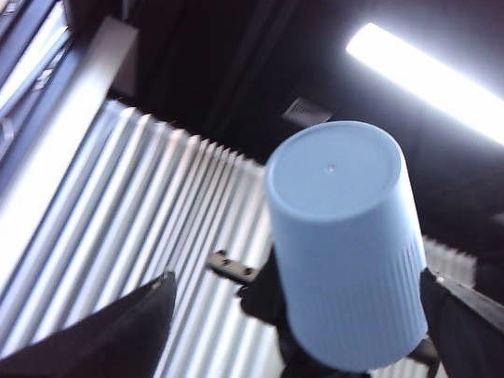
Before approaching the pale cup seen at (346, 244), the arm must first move 0.018 meters to the right and 0.002 meters up.
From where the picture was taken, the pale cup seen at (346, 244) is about 0.153 meters away.
